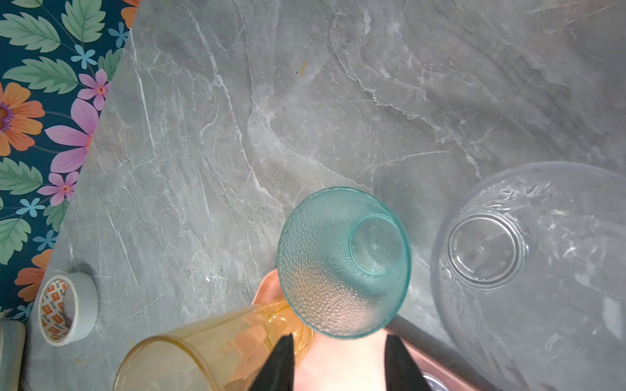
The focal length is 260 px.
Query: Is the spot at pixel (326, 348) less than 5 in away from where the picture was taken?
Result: no
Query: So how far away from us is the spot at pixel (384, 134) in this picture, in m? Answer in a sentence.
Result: Relative to the camera, the spot at pixel (384, 134) sits at a depth of 0.259 m.
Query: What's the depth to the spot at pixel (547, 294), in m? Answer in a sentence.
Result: Measured from the camera, the spot at pixel (547, 294) is 0.193 m away.
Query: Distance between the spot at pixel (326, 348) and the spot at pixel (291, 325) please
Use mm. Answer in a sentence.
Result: The actual distance between the spot at pixel (326, 348) and the spot at pixel (291, 325) is close to 59 mm.
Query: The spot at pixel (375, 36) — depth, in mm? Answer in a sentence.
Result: Along the camera's viewing axis, the spot at pixel (375, 36) is 272 mm out.
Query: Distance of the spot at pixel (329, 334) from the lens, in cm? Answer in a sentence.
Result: The depth of the spot at pixel (329, 334) is 14.7 cm.
